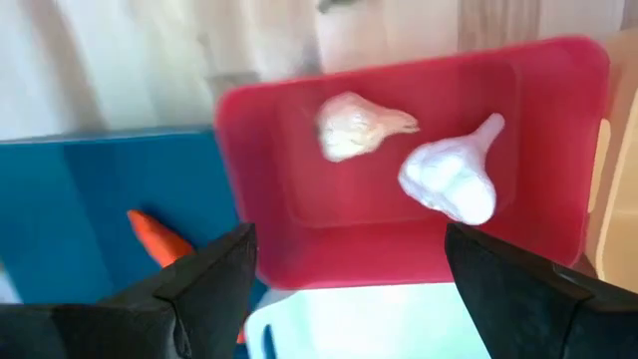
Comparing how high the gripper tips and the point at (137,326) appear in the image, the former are higher.
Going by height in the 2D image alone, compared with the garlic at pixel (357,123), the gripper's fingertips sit lower.
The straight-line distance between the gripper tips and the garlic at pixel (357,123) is 9.4 centimetres.
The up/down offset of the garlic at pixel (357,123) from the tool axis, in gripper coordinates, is 2.4 centimetres up.
